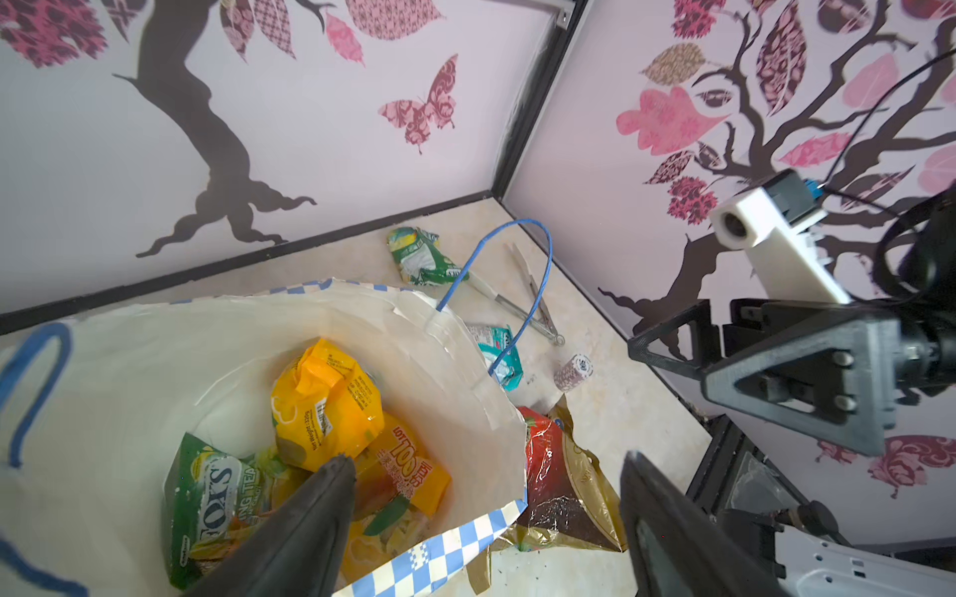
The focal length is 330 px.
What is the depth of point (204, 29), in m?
0.370
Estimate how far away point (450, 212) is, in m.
0.816
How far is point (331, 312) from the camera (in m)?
0.365
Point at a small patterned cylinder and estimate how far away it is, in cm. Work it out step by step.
Location: (574, 367)
Opposite edges: (556, 386), (589, 359)
Span in pixels = sqrt((589 - 556)^2 + (386 - 359)^2) = 43 px
True span ≈ 7.9 cm
Distance = focal length * true span / span in pixels = 330 * 7.9 / 43 = 60.6 cm
